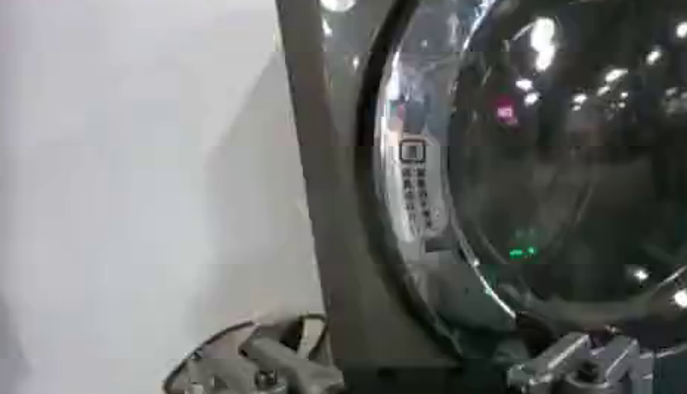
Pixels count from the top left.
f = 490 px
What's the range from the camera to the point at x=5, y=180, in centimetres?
Around 135.4cm.
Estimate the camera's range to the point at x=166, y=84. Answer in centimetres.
The point at x=166, y=84 sits about 130.9cm away.
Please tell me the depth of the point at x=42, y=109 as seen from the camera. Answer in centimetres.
Around 134.1cm.
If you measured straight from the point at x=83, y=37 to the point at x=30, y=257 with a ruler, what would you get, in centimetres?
It's about 58.8cm.
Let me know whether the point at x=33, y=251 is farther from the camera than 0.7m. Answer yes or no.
Yes.
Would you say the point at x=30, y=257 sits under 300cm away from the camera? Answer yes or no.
Yes.
